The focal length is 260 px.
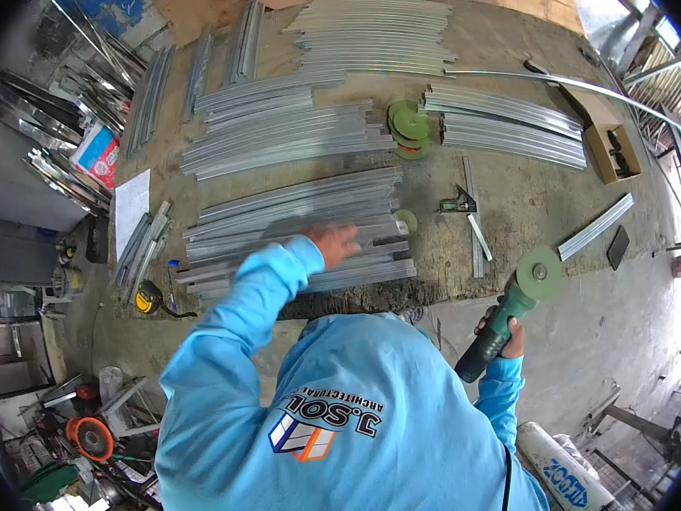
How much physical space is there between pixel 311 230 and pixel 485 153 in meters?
0.497

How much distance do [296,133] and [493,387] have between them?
2.374 feet

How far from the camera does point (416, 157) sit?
603 millimetres

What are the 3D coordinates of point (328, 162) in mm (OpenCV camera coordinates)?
(-30, -235, 633)

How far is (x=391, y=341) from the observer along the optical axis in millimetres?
370

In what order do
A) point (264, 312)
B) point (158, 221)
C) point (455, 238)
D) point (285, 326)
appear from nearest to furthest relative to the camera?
1. point (264, 312)
2. point (455, 238)
3. point (158, 221)
4. point (285, 326)

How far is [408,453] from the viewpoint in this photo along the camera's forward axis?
179mm

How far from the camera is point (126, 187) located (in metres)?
0.694

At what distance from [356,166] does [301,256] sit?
0.314 meters

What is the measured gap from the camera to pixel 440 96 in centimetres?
57.4

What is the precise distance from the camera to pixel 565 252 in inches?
20.30

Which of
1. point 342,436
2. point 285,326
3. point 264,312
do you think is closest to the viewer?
point 342,436

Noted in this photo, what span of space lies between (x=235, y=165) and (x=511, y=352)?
2.513 ft

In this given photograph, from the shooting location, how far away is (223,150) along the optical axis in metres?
0.625

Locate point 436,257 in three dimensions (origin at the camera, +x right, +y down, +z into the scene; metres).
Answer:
(0.226, 0.005, 0.588)

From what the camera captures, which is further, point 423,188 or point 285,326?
point 285,326

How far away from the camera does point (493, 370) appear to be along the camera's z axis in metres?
0.402

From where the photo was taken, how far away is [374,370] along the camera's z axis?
0.975 ft

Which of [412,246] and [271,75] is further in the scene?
[271,75]

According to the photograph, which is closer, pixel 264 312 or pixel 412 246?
pixel 264 312

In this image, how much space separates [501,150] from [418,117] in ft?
0.805

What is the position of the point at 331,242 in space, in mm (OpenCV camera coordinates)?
(-15, -23, 463)

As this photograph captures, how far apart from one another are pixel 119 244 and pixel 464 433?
41.79 inches
